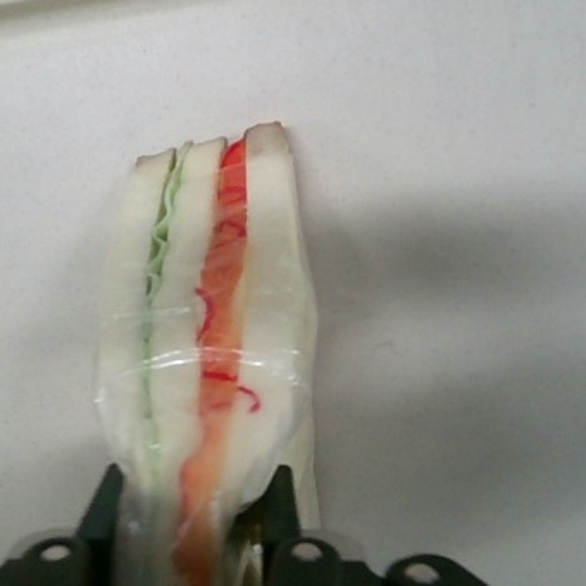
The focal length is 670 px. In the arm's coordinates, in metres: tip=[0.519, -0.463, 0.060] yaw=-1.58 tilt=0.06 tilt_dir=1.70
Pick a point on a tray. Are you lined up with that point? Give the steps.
Tray: at (523, 121)
Going straight down, the gripper lands at: (201, 498)
Error right in the image ≈ 0.091 m
Error up in the image ≈ 0.093 m
Image right, in the arm's axes = (cos(yaw), sin(yaw)) = (cos(-1.58), sin(-1.58)) = (-0.009, -1.000)
Image up, in the arm's axes = (-sin(yaw), cos(yaw)) = (1.000, -0.009)
Move = error right * image right + error up * image up = 0.091 * (-0.009, -1.000) + 0.093 * (1.000, -0.009) = (0.092, -0.092) m
New position = tip + move = (0.519, -0.463) + (0.092, -0.092) = (0.611, -0.555) m
Length of the move = sqrt(0.092^2 + (-0.092)^2) = 0.130 m
Lined up (within 0.02 m)? 0.130 >= 0.02, so no
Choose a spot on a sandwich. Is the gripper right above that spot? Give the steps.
Sandwich: at (204, 311)
Going straight down, the gripper lands at: (201, 498)
Error right in the image ≈ 0.003 m
Error up in the image ≈ 0.049 m
Image right, in the arm's axes = (cos(yaw), sin(yaw)) = (cos(-1.58), sin(-1.58)) = (-0.009, -1.000)
Image up, in the arm's axes = (-sin(yaw), cos(yaw)) = (1.000, -0.009)
Move = error right * image right + error up * image up = 0.003 * (-0.009, -1.000) + 0.049 * (1.000, -0.009) = (0.049, -0.003) m
New position = tip + move = (0.519, -0.463) + (0.049, -0.003) = (0.568, -0.466) m
Length of the move = sqrt(0.049^2 + (-0.003)^2) = 0.049 m
Lined up (within 0.02 m)? 0.049 >= 0.02, so no
